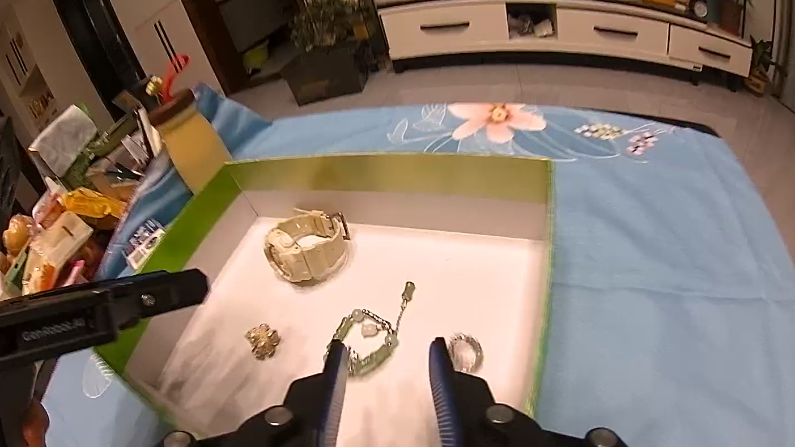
If objects in the photo were listed from top to bottom, which of the gold brooch or the cream watch would come earlier?
Answer:
the cream watch
Would a gripper nudging the gold brooch straight to the image's closest side edge push it left or right?
Answer:
left
